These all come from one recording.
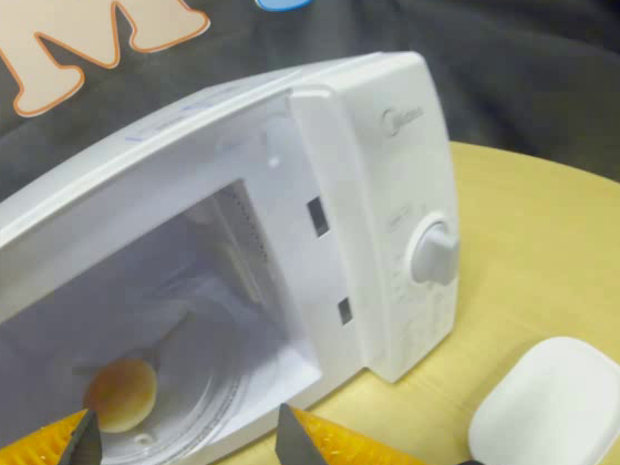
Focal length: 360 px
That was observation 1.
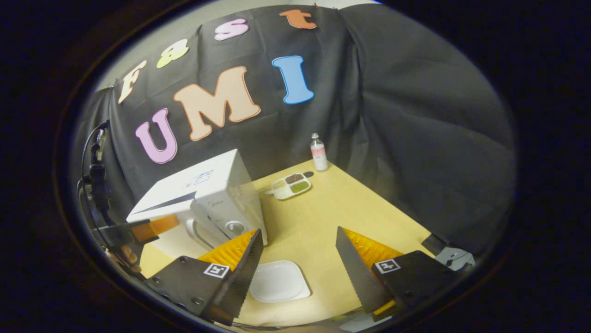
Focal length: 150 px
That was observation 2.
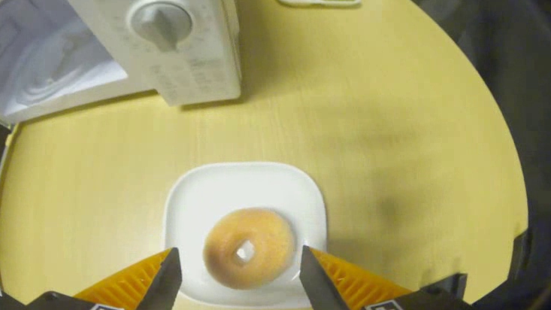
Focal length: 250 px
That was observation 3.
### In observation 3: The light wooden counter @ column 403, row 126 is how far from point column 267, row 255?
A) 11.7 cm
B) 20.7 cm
B

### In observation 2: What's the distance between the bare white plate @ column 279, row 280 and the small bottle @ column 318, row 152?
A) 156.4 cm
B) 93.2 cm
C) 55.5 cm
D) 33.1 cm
C

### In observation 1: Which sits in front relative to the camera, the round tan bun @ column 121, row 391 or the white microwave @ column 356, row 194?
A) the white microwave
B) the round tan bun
A

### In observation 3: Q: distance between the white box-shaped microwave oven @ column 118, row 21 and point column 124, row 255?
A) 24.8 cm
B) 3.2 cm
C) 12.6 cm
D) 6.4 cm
A

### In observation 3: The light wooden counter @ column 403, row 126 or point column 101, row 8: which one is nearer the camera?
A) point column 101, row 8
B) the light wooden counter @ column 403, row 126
A

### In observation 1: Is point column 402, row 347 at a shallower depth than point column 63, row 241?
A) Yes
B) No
B

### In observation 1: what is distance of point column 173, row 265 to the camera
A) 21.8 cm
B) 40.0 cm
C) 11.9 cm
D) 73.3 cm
B

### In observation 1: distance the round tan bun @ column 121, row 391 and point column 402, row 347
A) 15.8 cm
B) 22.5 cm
B

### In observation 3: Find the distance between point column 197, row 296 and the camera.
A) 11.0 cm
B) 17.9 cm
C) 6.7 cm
B

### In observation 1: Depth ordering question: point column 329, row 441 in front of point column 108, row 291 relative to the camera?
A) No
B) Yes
B

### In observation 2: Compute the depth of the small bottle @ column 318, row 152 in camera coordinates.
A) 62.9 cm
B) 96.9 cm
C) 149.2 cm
A

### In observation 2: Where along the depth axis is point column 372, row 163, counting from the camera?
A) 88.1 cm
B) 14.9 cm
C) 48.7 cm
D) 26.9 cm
A

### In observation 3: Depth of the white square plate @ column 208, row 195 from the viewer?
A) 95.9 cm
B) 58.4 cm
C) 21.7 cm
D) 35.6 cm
C

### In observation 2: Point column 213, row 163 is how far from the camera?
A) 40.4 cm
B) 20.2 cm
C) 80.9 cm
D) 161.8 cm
A

